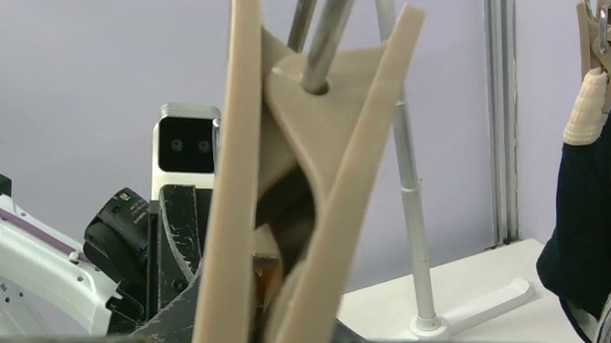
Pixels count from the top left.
the tan clip at (600, 29) axial distance ahead of gripper:
10.6 centimetres
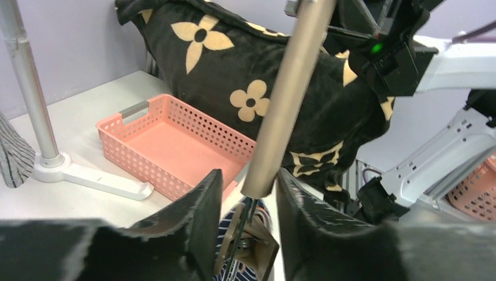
the white rack pole at (45, 134) axial distance ahead of gripper:
19.2 centimetres
